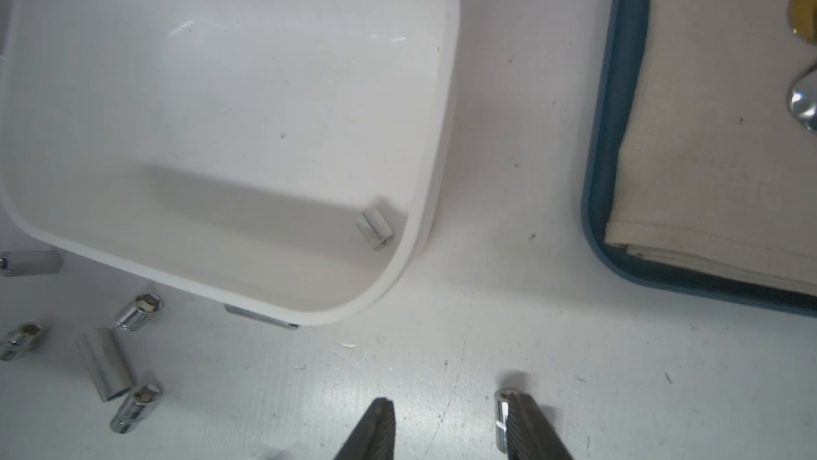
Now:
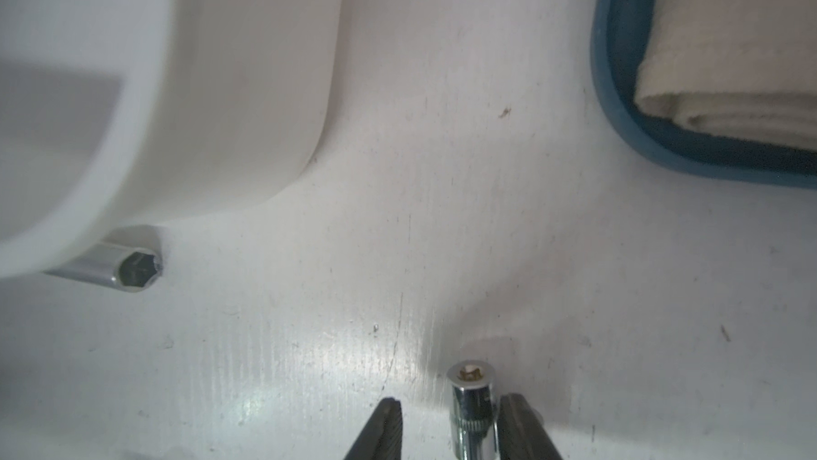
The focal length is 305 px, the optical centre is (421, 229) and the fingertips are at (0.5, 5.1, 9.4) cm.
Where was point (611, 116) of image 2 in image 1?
[591, 244]
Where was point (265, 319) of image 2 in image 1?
[372, 353]
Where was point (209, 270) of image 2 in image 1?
[338, 318]
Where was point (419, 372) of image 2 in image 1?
[473, 394]
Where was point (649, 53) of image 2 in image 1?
[610, 220]
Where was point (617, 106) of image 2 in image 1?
[593, 241]
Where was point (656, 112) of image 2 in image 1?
[616, 246]
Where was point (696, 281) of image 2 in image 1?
[648, 344]
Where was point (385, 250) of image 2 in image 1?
[455, 312]
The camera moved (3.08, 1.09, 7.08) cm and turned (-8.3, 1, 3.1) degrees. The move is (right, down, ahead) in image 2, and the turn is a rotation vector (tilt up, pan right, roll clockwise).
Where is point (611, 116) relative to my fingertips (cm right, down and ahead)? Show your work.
Match in image 1: (591, 244)
Lens distortion: small, but non-square pixels can throw off triangulation
Depth by eye ≈ 8.7 cm
Right of the camera ≈ 5.4 cm
Down from the camera ≈ -3.0 cm
From the fingertips = (right, down, depth) - fingertips = (5.4, -3.0, 8.7) - (0.5, 5.1, 9.4) = (4.9, -8.1, -0.7) cm
Would the fingertips close on that exact spot? no
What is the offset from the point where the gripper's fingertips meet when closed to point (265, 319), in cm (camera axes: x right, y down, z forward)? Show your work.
Match in image 1: (372, 353)
Lens distortion: small
With the camera's turn undone = (372, 353) rotated by (8.3, -1, -3.1) degrees = (374, 307)
Parallax in x = 374 - 265 = 109 px
Pixels from centre = 374 - 421 = -47 px
Depth = (focal length * move right - pixels from centre * move ahead) / parallax = (305 * 3.08 - (-47) * 7.08) / 109 = (939.4 - (-332.76)) / 109 = 1272.16 / 109 = 11.7 cm
Right of the camera ≈ -6.0 cm
Down from the camera ≈ 3.2 cm
From the fingertips = (right, down, depth) - fingertips = (-6.0, 3.2, 11.7) - (0.5, 5.1, 9.4) = (-6.5, -1.9, 2.3) cm
Would the fingertips close on that exact spot? no
